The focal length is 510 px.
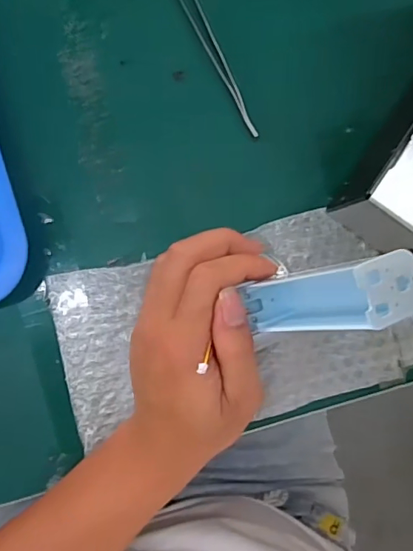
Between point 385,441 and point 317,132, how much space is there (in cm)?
101.2

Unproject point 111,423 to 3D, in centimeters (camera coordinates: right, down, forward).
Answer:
(-6.2, 9.7, 33.3)

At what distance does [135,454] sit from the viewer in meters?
0.301

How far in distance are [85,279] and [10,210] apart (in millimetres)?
64

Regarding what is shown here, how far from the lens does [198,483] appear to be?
465mm

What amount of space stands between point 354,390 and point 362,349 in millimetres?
28

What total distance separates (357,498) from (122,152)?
1.131 m

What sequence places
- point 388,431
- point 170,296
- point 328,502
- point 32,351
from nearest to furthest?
point 170,296, point 32,351, point 328,502, point 388,431

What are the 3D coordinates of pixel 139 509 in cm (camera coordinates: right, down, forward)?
(-3.9, 13.6, 29.6)

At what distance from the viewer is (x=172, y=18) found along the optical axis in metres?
0.337

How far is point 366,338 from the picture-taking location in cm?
34.7

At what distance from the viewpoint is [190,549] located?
0.361 metres

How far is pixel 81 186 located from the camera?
334 millimetres

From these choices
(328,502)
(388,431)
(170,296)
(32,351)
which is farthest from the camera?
(388,431)

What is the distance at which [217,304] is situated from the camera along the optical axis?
0.255 m

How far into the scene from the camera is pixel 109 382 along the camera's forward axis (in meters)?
0.333

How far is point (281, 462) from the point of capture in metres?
0.480

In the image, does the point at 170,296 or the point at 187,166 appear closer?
the point at 170,296

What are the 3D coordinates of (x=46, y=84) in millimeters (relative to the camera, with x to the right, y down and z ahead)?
(-105, -125, 332)

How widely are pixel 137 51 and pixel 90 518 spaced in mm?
294

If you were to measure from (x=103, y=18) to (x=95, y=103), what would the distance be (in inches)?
2.22

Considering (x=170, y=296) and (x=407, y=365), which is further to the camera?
(x=407, y=365)

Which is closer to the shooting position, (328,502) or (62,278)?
(62,278)
